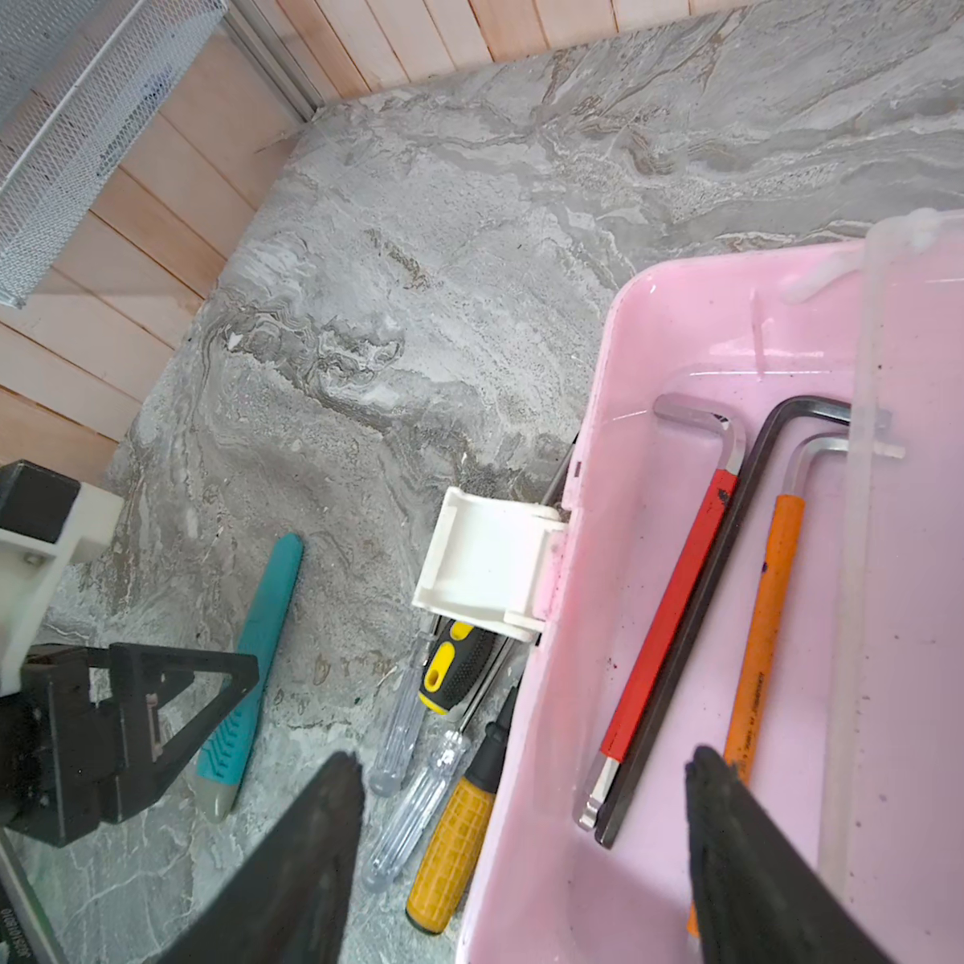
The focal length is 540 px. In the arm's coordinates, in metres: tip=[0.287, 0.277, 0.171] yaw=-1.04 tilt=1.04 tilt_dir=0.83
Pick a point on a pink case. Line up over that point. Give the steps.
Pink case: pixel (696, 292)
Spot straight below the gripper: (684, 781)
Offset right in the picture: about 0.046 m
Offset up in the picture: about 0.176 m
Picture right, in the arm's axes = (cos(yaw), sin(yaw)) = (cos(-1.04), sin(-1.04)) = (0.506, -0.862)
Picture up, in the arm's axes = (-sin(yaw), cos(yaw)) = (0.862, 0.506)
Move = offset right * picture right + offset up * picture up = 0.046 * (0.506, -0.862) + 0.176 * (0.862, 0.506) = (0.175, 0.049) m
Target = tip + move = (0.287, 0.277) + (0.175, 0.049) = (0.462, 0.326) m
Distance to move = sqrt(0.175^2 + 0.049^2) = 0.182 m
Already lined up (within 0.02 m)? 0.182 >= 0.02, so no
